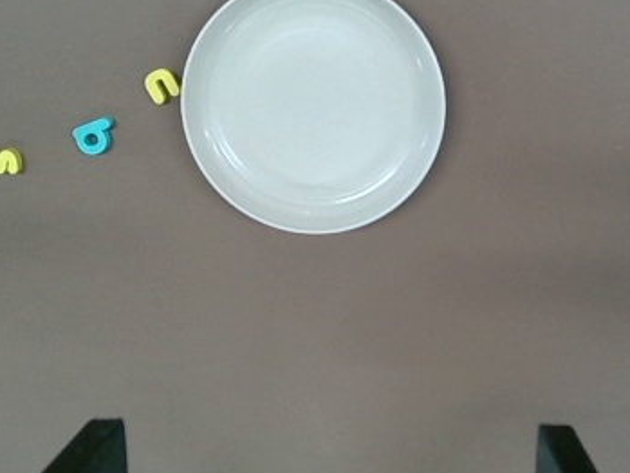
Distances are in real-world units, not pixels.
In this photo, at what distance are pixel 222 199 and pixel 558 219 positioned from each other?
277mm

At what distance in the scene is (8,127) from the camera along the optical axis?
0.580 meters

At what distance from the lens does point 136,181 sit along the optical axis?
0.586 m

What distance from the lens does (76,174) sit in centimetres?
58.8

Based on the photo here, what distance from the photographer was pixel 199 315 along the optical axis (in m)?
0.625

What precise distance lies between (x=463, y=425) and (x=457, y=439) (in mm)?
16

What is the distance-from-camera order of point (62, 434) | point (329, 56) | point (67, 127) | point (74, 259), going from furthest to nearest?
point (62, 434), point (74, 259), point (67, 127), point (329, 56)

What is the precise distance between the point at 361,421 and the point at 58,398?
0.907 ft

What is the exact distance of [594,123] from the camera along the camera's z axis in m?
0.530

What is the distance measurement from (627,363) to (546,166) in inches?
7.86

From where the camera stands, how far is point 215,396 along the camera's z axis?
65.3 centimetres

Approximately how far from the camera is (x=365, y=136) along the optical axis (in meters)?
0.547

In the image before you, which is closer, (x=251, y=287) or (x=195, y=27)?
(x=195, y=27)

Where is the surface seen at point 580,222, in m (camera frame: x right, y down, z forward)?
(0.219, -0.011, 0.561)

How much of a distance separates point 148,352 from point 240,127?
0.745 feet

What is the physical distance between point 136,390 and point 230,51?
1.059 feet

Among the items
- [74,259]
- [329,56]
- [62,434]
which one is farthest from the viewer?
[62,434]

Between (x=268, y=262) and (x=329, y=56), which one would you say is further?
(x=268, y=262)

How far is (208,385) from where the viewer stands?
0.650 m

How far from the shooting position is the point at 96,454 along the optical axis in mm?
142

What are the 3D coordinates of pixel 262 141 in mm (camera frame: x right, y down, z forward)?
(-41, -76, 556)

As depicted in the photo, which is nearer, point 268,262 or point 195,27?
point 195,27

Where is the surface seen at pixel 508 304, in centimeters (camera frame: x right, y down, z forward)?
(16.6, 5.8, 59.3)
